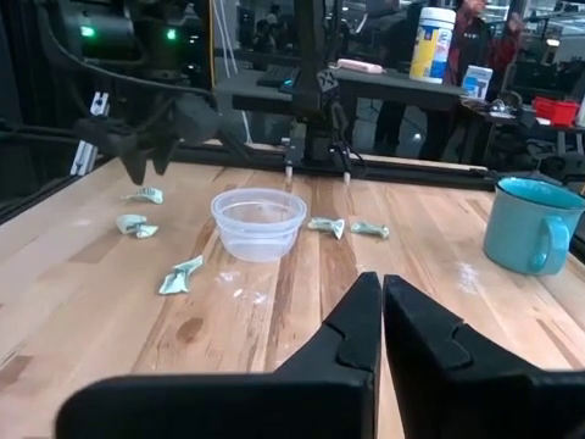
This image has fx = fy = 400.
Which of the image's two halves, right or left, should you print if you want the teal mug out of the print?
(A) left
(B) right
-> A
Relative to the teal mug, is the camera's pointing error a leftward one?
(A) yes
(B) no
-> A
